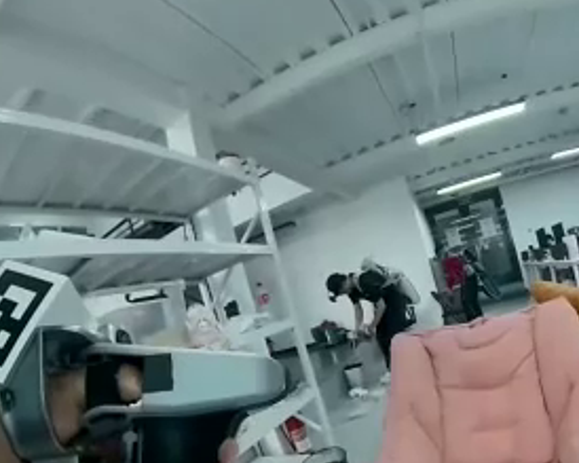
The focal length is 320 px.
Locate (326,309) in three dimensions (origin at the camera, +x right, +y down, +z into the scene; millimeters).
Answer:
(613, 1323, 5333)

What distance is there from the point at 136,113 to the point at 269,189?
2.924 metres

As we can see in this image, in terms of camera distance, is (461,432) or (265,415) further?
(265,415)

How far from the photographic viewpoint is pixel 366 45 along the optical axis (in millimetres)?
2291

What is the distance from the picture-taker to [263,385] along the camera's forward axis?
15.7cm

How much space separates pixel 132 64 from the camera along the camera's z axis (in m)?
2.114

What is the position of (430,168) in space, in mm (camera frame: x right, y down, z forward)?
(2405, -1207, 5377)

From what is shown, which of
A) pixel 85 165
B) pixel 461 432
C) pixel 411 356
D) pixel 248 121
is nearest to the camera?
pixel 461 432

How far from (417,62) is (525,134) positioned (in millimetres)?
3063

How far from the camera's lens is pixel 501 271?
15.714 ft

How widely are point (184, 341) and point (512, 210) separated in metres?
5.787

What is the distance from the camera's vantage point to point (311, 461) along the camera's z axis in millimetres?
1288

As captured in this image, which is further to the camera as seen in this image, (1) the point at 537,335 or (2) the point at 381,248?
(2) the point at 381,248

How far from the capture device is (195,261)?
1.537 m

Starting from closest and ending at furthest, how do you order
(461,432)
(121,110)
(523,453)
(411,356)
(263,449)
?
(523,453) < (461,432) < (411,356) < (263,449) < (121,110)

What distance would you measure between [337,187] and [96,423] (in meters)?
4.969

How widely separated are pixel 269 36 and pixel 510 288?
512.5 cm

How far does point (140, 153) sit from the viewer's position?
4.459 feet

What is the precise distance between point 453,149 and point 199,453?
549.3 centimetres

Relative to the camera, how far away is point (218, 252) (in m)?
1.492

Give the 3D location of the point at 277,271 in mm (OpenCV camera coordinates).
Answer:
(-70, 226, 1848)

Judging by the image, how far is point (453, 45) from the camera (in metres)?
2.534

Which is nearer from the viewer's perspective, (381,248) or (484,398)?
(484,398)
